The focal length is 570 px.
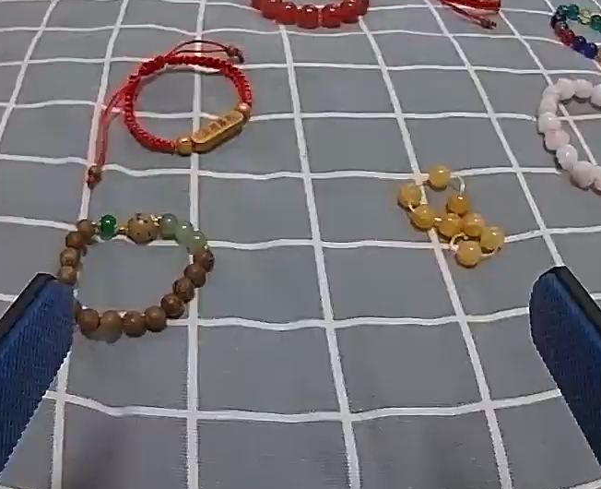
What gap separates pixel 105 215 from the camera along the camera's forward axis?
0.728ft

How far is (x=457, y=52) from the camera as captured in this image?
0.308 meters

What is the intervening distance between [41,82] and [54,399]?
17.6cm

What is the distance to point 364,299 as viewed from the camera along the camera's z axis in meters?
0.213

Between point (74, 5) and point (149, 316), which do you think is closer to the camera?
point (149, 316)

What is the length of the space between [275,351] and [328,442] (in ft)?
0.125

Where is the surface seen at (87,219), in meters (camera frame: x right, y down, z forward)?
(-0.086, -0.008, 0.218)

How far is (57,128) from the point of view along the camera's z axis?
0.252 metres

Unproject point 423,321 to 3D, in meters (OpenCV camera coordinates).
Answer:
(0.045, 0.030, 0.207)

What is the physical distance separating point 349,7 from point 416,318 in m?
0.210

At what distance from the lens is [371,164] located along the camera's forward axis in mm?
255

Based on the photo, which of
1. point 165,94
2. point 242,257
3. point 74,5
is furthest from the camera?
point 74,5

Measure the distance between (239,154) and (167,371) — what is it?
109 mm

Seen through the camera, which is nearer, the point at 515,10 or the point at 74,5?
the point at 74,5

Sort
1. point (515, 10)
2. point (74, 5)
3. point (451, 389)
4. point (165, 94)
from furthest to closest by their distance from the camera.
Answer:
point (515, 10) > point (74, 5) > point (165, 94) > point (451, 389)

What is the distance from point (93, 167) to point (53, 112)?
0.049 m

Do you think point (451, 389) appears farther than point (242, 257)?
No

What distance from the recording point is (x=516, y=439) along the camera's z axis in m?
0.175

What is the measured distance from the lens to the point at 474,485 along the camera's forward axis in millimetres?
165

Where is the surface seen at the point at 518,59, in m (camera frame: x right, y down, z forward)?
(0.132, -0.106, 0.308)

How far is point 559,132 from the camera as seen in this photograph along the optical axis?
0.264 meters

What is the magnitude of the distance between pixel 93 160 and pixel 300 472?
0.161 meters

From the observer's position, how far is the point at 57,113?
0.259 meters
